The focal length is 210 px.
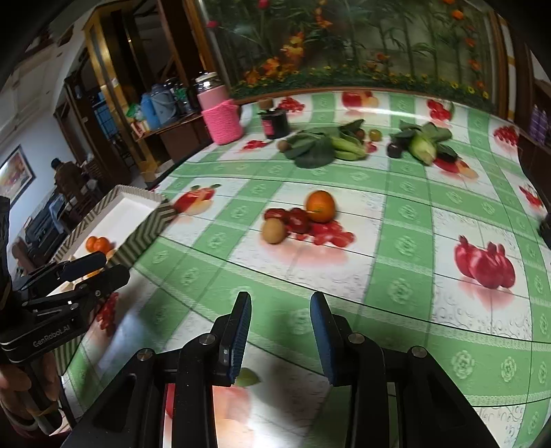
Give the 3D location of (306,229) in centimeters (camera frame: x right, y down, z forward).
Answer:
(2.8, -1.6, 20.9)

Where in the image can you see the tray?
(138,221)

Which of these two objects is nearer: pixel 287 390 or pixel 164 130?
pixel 287 390

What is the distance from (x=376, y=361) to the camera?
6.1cm

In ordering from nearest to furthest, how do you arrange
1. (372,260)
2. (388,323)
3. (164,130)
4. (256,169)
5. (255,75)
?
(388,323)
(372,260)
(256,169)
(255,75)
(164,130)

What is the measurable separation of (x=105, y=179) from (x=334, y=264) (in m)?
4.150

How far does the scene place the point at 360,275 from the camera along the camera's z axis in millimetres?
169

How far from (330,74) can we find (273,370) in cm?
135.6

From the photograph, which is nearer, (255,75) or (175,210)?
(175,210)

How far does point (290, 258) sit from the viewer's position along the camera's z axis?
19.8 cm

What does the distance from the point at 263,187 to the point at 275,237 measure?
0.116 m

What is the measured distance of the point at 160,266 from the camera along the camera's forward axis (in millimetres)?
232

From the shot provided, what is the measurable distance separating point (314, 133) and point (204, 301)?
297 millimetres

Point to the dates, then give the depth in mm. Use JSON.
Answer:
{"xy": [293, 217], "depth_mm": 208}

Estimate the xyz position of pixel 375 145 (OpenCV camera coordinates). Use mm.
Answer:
(172, -175, 317)

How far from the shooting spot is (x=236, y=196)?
0.291m

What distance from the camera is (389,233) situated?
18.9cm

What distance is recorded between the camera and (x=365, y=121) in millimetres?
395

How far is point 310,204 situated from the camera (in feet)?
0.667
